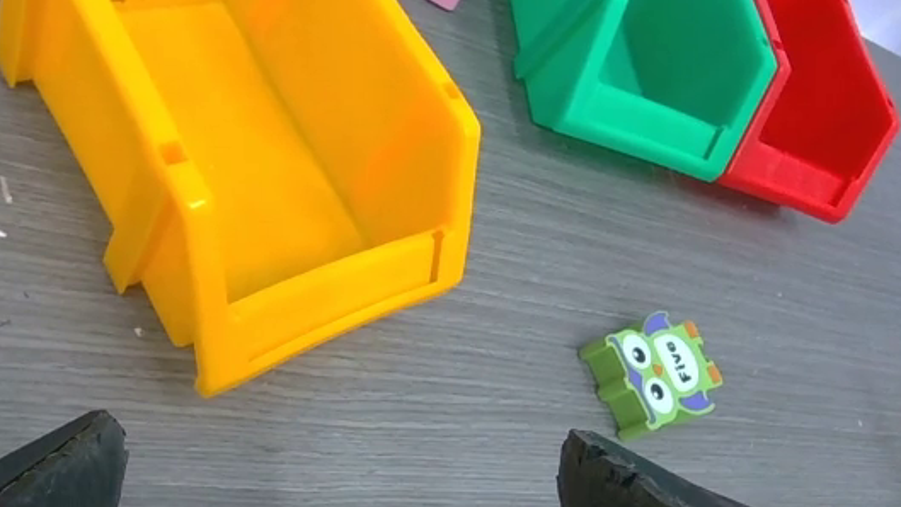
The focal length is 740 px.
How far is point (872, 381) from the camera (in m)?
0.472
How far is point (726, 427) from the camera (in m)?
0.387
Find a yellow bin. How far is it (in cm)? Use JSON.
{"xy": [235, 74], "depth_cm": 32.1}
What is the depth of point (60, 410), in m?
0.236
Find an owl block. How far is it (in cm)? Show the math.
Location: (658, 376)
Edge pixels: (633, 329), (676, 423)
Span in the image = sqrt((676 - 633)^2 + (423 - 329)^2) = 103 px
Actual span ≈ 4.8 cm
Depth = focal length * actual span / span in the image = 740 * 4.8 / 103 = 34.5 cm
